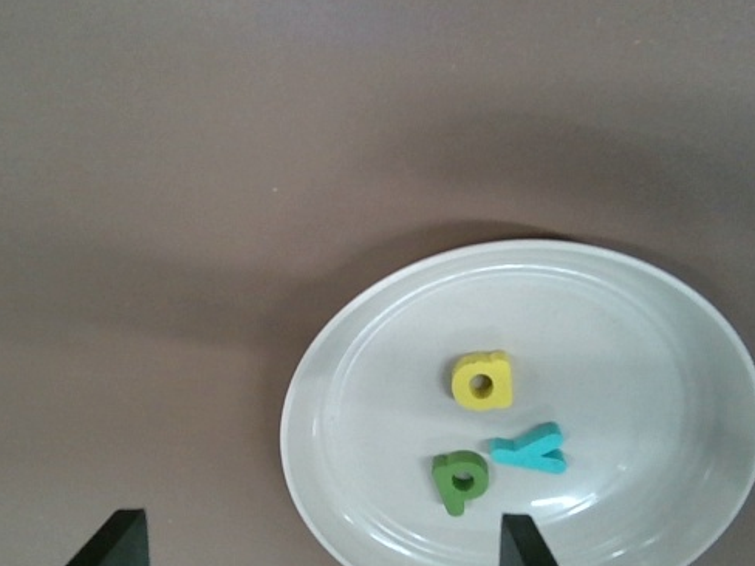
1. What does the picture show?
A white oval plate holding yellow, green and blue toy letters sits on a brownish surface, with dark gripper tips at the bottom edge.
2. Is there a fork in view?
No, there's no fork.
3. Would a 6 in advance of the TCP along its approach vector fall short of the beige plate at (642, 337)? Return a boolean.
False
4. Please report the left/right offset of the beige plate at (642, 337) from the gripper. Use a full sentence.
Relative to the jaws, the side-to-side position of the beige plate at (642, 337) is 5 in to the right.
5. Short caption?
Colorful toy letters on a plate
